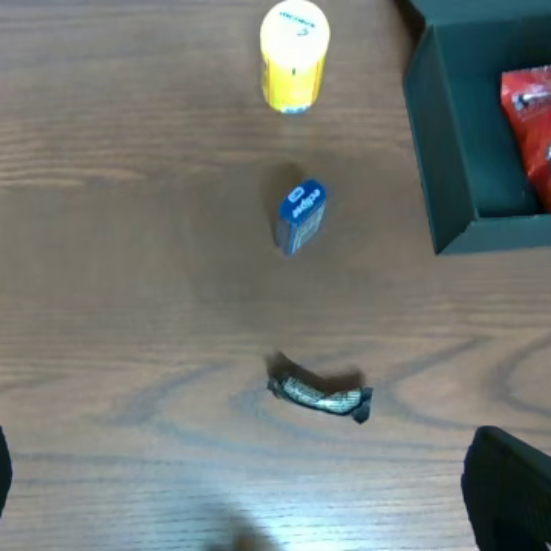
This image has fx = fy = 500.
Query: Give the distance from the end effector fingertips to the small blue Eclipse gum pack.
Result: Approx. 29.5 cm
Query: How distant is the dark snack at <325, 395> from the gripper fingertips?
Result: Approx. 30.0 cm
